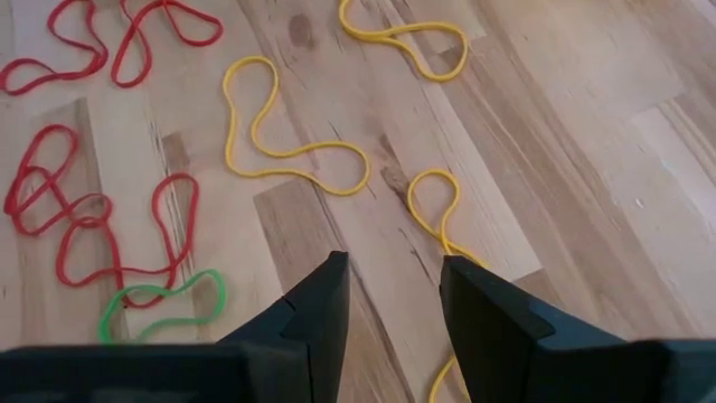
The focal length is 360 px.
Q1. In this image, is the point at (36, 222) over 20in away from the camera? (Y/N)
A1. N

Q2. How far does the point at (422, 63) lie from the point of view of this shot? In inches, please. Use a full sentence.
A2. The point at (422, 63) appears at a camera distance of 9.0in.

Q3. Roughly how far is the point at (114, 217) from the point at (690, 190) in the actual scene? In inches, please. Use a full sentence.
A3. The distance from the point at (114, 217) to the point at (690, 190) is 12.8in.

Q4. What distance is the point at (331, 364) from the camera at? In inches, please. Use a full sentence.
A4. The point at (331, 364) appears at a camera distance of 3.1in.

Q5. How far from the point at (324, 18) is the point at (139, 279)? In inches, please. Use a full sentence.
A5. The vector from the point at (139, 279) to the point at (324, 18) has a length of 7.9in.

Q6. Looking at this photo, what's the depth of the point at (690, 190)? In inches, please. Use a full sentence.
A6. From the viewpoint of this photo, the point at (690, 190) is 7.5in away.

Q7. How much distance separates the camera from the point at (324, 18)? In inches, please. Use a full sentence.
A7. The depth of the point at (324, 18) is 9.7in.

